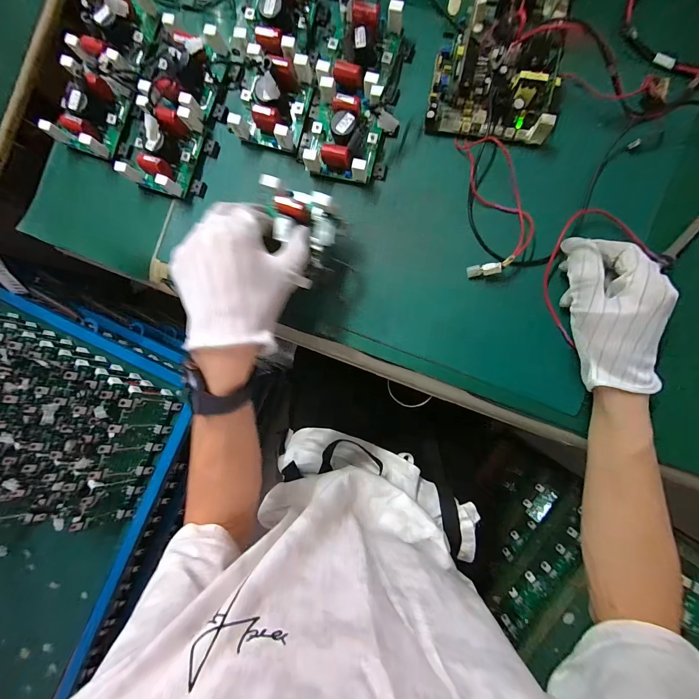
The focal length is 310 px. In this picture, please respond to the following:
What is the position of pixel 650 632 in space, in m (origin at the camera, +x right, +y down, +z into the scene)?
(0.252, 0.237, 0.262)

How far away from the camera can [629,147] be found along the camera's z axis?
0.317 meters

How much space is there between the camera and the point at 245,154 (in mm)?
356

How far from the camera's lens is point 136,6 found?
356mm

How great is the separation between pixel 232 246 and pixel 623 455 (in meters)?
0.378

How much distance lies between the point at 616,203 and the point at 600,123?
0.269ft

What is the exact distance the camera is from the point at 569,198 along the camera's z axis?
322mm

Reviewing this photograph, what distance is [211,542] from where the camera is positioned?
0.297m

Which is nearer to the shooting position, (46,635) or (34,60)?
(34,60)

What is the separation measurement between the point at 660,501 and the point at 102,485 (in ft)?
2.482

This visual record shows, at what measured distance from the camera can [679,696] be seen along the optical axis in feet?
0.743

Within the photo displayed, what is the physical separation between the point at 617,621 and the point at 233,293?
440mm

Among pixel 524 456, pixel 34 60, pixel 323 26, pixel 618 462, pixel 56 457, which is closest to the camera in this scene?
pixel 618 462

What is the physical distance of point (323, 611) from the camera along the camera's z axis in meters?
0.242

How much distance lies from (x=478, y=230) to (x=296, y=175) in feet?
0.692

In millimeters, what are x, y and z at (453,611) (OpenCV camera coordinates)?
(94, 236, 282)

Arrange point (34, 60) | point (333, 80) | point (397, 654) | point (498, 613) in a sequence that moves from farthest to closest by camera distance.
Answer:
point (498, 613), point (34, 60), point (333, 80), point (397, 654)

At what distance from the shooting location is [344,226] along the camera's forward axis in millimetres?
307

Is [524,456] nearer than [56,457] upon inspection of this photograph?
No

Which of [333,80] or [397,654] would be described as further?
[333,80]

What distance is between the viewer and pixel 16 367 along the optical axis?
526mm

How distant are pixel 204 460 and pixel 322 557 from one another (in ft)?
0.473

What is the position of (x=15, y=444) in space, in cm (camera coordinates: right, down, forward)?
(-57.6, 16.4, 53.9)
